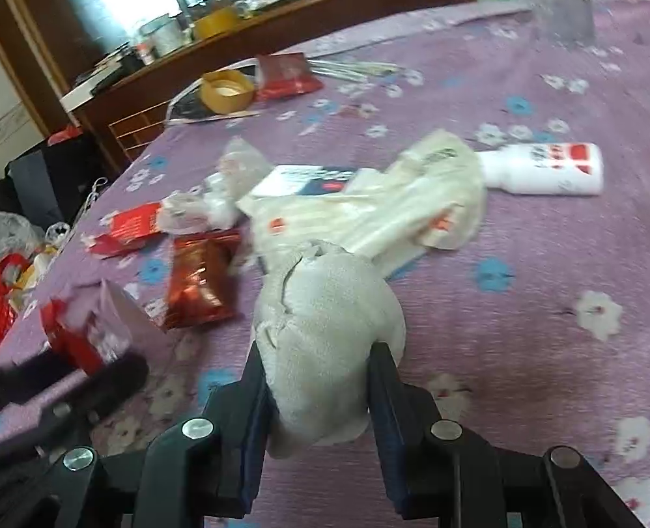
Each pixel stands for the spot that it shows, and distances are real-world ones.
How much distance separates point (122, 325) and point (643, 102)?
41.2 cm

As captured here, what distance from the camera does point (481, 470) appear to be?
2.52 inches

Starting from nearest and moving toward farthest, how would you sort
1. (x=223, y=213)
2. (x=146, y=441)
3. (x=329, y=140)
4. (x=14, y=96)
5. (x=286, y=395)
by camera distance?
(x=286, y=395), (x=146, y=441), (x=223, y=213), (x=329, y=140), (x=14, y=96)

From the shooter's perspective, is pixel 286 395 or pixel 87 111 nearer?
pixel 286 395

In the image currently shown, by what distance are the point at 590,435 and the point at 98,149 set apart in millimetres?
1489

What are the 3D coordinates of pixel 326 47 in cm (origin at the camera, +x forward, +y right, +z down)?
(61.0, 0.4, -36.7)

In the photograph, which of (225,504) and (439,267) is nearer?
(225,504)

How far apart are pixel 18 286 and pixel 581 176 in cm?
122.0

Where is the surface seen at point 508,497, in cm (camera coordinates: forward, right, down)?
(6.3, 3.6, 4.6)

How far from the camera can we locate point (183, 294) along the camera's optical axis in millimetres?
219

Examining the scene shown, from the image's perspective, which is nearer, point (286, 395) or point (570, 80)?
point (286, 395)

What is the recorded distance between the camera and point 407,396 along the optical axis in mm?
89

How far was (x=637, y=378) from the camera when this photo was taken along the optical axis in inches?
4.74

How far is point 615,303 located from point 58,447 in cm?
23.4

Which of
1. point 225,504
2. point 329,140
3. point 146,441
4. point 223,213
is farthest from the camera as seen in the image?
point 329,140

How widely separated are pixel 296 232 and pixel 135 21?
132.0 centimetres

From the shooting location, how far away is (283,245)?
0.631ft

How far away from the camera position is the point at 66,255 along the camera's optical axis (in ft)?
1.262

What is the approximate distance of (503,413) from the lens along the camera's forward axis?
0.138 meters

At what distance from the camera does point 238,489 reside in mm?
64

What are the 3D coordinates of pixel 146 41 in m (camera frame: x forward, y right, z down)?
(0.902, -0.494, -0.614)

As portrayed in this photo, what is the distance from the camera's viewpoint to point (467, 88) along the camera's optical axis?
0.350 meters

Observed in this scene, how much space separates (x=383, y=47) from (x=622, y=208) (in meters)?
0.477
